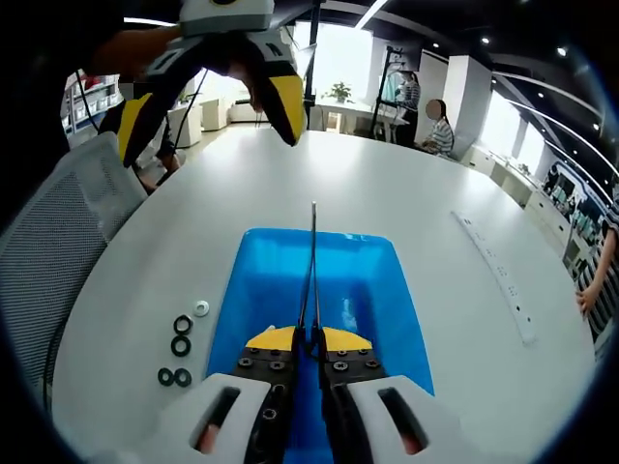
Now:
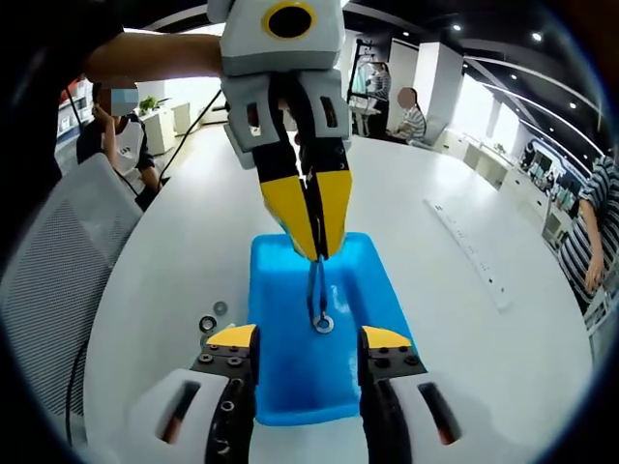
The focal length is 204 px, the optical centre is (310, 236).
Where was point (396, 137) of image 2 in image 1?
[423, 149]
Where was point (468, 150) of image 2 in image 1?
[494, 168]
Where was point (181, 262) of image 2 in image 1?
[172, 251]
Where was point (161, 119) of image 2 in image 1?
[188, 113]
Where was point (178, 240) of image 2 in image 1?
[175, 227]
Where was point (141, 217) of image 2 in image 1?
[145, 201]
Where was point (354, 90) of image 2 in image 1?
[383, 98]
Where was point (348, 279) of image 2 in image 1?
[360, 290]
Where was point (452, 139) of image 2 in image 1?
[478, 157]
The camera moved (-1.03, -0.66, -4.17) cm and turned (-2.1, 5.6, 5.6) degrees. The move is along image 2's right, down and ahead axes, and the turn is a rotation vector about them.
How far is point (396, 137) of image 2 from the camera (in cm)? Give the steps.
Match in image 1: (423, 149)
Lens distortion: too large to triangulate
Depth ≈ 188.6 cm
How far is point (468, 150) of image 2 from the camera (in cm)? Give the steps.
Match in image 1: (494, 168)
Lens distortion: too large to triangulate
Depth ≈ 207.0 cm
